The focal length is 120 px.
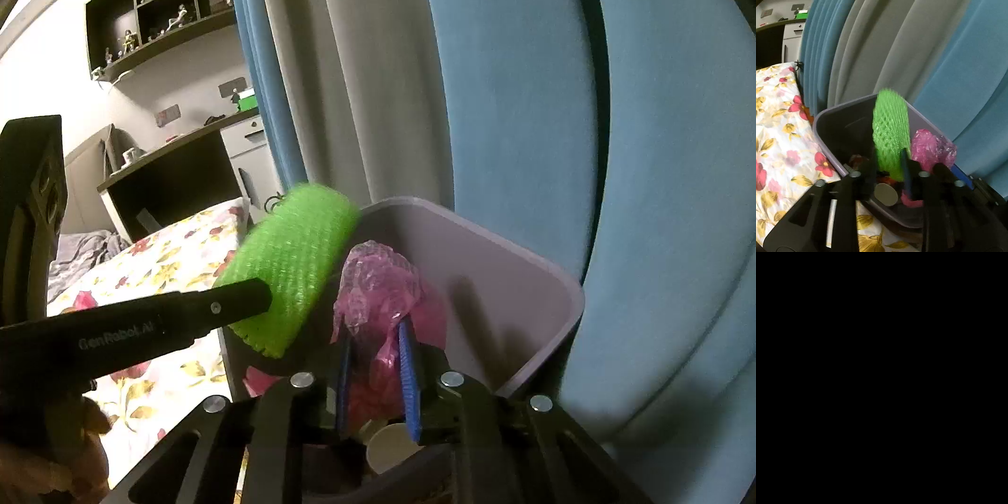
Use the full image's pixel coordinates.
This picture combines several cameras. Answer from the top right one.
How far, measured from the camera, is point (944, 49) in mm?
196

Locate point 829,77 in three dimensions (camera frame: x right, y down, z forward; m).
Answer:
(-0.202, -0.183, 0.393)

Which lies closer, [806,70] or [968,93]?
[968,93]

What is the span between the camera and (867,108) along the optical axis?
0.269 metres

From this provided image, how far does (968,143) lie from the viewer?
0.713 ft

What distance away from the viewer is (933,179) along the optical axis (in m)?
0.070

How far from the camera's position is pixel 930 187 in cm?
6.3

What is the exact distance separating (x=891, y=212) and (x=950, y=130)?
0.230 meters

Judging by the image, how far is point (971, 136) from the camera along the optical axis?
0.211 metres

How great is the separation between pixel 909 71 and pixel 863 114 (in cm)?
14.8

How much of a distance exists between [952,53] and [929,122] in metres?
0.175

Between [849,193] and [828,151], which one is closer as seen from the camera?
[849,193]

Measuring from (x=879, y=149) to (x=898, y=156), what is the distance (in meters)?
0.022

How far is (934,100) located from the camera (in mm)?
250

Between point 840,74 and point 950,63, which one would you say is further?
point 840,74

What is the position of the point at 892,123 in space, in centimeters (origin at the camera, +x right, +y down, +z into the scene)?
(1.1, -0.3, 13.2)

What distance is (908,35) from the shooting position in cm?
19.1
